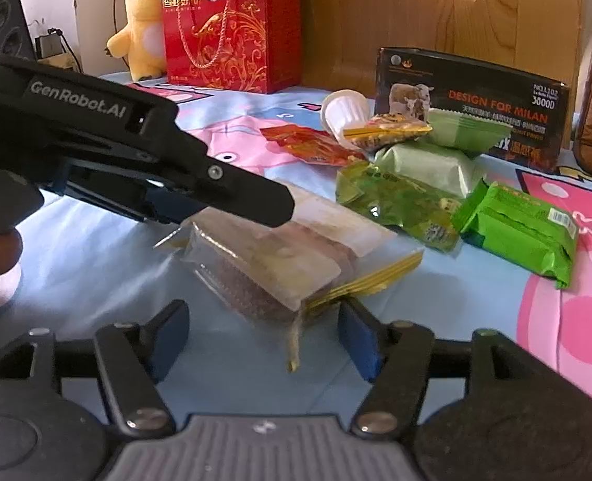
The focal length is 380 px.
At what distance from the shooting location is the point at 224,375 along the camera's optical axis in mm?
137

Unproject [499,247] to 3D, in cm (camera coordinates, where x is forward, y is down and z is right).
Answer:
(19.2, 0.5, 11.1)

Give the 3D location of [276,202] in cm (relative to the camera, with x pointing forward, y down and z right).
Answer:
(14.5, -1.4, -0.7)

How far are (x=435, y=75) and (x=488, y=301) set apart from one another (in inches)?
9.93

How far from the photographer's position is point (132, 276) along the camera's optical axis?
181mm

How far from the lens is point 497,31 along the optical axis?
0.400 metres

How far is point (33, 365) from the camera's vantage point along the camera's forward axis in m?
0.065

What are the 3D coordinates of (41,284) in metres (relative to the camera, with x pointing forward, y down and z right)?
(0.172, 0.025, -0.133)

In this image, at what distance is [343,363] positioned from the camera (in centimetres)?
14.2

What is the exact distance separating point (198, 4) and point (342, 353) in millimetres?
539

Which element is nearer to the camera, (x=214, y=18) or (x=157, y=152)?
(x=157, y=152)

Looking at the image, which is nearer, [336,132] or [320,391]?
[320,391]

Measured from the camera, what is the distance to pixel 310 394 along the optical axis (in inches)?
5.19

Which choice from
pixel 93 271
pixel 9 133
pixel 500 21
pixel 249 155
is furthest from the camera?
pixel 500 21

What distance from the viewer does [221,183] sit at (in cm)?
13.3

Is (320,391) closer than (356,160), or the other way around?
(320,391)

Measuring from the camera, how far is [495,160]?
31.9 centimetres

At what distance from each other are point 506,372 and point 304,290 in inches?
2.91

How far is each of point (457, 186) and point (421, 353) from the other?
0.193m

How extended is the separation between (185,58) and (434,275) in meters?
0.532

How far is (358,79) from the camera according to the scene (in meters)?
0.539

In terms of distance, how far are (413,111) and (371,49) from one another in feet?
0.686

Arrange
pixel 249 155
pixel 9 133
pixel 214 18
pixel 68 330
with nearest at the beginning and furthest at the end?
pixel 9 133
pixel 68 330
pixel 249 155
pixel 214 18
